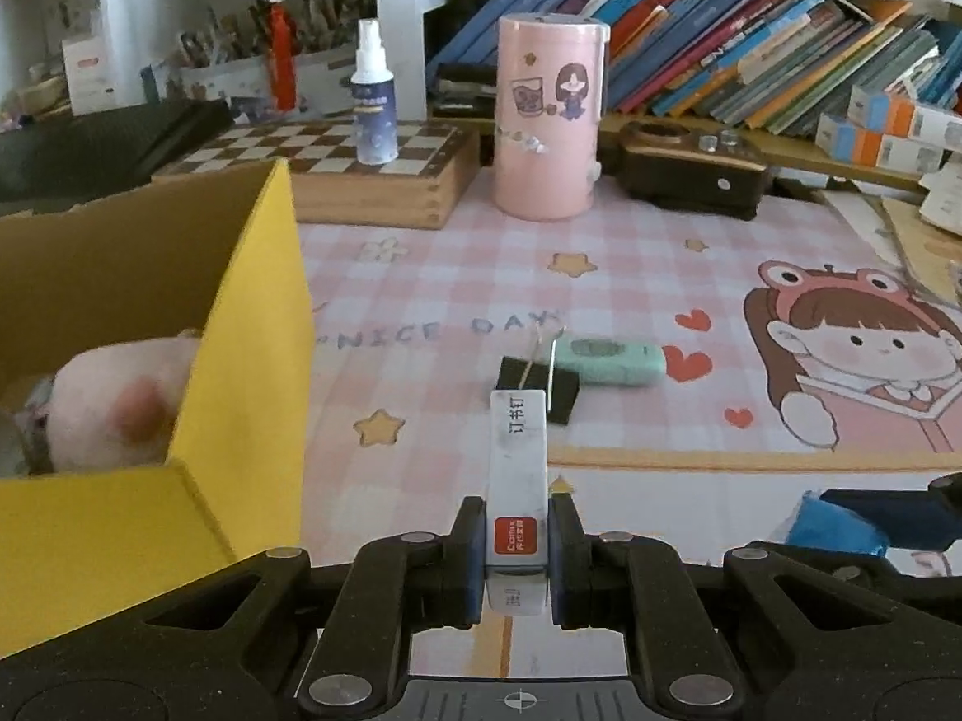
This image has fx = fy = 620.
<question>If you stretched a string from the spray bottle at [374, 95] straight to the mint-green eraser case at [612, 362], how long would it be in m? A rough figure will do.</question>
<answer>0.28 meters</answer>
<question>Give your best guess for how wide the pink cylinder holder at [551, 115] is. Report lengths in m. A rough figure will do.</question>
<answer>0.08 meters</answer>
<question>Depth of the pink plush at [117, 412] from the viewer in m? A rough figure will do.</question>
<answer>0.20 meters</answer>
